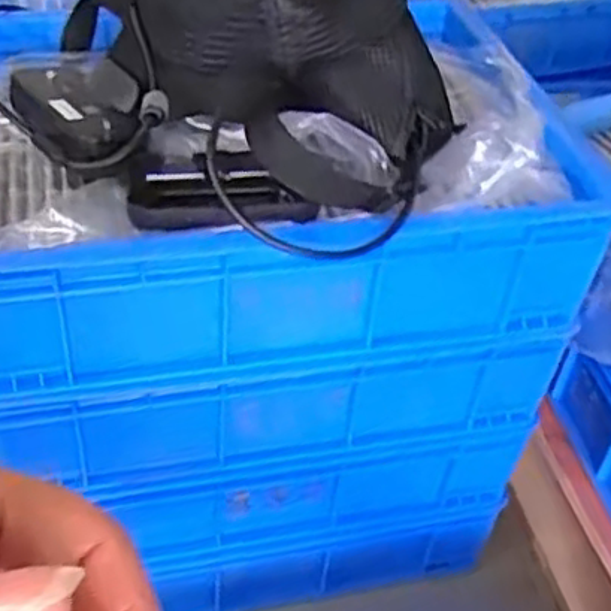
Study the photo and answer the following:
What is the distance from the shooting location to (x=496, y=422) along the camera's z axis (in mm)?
642

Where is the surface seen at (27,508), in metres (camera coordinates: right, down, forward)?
(-0.060, 0.044, 0.188)

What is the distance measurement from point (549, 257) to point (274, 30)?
21.7 cm

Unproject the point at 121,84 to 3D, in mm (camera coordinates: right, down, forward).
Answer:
(-112, -135, 522)

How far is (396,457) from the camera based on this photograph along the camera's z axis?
64.7 centimetres

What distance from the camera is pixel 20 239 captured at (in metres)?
0.446

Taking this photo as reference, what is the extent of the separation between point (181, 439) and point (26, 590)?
0.427 metres

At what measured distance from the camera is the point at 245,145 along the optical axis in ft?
1.634

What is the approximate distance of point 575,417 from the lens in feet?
2.470

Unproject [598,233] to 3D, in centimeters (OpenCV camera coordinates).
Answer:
(18.0, -4.5, 53.3)

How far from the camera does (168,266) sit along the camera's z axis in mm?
465

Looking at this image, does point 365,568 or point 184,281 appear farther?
point 365,568

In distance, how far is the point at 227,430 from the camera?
0.579 m

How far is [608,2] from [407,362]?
0.901 m

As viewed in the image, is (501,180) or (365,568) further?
(365,568)

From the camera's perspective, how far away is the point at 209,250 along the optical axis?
1.527ft

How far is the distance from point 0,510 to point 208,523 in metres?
0.482

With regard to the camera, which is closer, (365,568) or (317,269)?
(317,269)

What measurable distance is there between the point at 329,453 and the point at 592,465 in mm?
251

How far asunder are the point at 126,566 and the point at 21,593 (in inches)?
1.45

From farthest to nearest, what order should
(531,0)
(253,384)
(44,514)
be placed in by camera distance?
1. (531,0)
2. (253,384)
3. (44,514)

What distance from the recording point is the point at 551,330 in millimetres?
581

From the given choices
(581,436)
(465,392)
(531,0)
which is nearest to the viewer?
(465,392)
